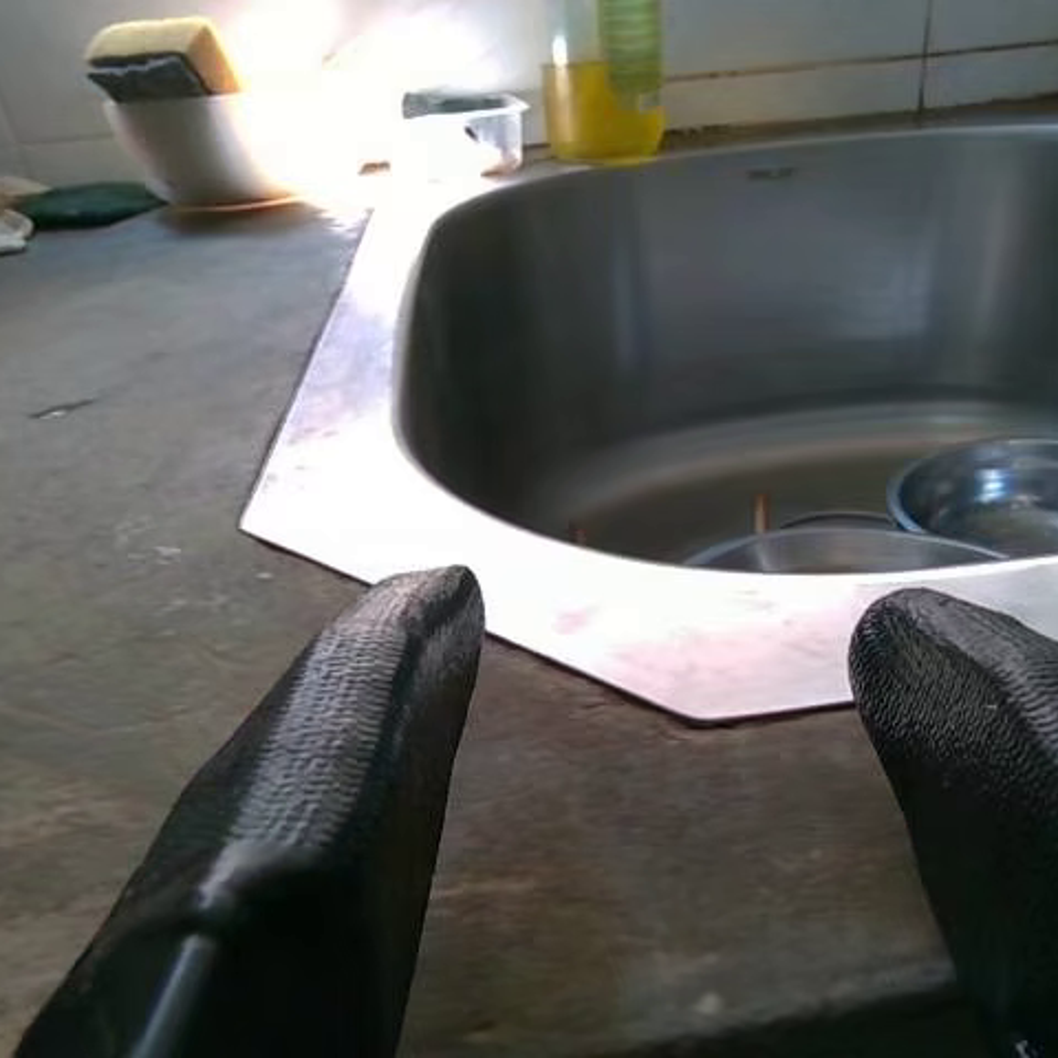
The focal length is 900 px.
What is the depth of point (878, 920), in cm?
9.1
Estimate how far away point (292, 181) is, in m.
0.477
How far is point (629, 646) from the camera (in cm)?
13.2
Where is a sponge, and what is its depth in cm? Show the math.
Pixel: (166, 56)
Edges: (89, 65), (225, 54)
Size in the image = √((225 - 89)² + (65 - 54)²) = 136 px
Actual size ≈ 6.7 cm
Depth = focal length × actual size / size in the image = 900 × 6.7 / 136 = 44.3 cm
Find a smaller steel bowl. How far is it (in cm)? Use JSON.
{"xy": [1017, 497], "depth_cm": 51.2}
